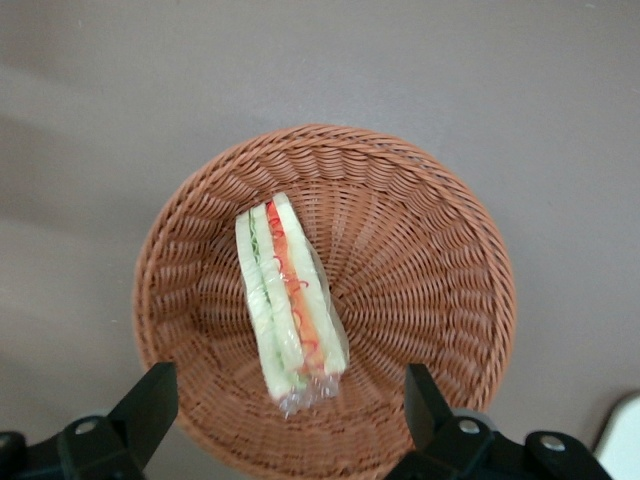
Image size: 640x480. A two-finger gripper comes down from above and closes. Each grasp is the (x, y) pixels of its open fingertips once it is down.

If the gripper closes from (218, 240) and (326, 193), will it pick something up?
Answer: No

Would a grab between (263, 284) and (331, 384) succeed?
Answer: No

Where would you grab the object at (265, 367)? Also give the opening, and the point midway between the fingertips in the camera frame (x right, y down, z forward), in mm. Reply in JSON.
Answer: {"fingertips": [[246, 364], [351, 304]], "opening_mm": 78, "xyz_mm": [-16, 57, 245]}

